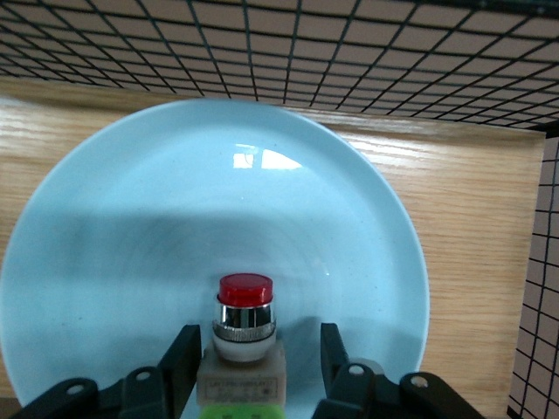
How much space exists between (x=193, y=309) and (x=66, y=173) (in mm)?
85

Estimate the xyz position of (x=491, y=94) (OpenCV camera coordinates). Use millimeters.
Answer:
(87, -49, 140)

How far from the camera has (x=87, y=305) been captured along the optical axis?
0.163 meters

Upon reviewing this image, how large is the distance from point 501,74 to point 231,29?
0.096 metres

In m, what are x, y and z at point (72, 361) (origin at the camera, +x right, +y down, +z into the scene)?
(-0.098, 0.070, 0.158)

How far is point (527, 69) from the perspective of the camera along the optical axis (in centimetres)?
11.5

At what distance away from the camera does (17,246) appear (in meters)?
0.143

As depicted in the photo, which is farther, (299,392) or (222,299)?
(299,392)

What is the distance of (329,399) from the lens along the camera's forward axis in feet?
0.308

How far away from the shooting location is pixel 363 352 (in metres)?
0.170

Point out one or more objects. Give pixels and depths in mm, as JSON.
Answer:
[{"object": "plate", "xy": [175, 217], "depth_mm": 166}, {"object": "red button", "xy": [244, 327], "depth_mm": 145}]

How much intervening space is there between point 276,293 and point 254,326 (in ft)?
0.094

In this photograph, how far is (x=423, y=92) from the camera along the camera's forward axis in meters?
0.142

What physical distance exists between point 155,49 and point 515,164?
0.638ft

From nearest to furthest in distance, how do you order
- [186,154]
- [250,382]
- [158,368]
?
[158,368], [250,382], [186,154]

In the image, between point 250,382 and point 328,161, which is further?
point 328,161

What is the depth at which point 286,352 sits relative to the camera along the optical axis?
0.567 feet

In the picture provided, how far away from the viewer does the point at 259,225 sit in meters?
0.168
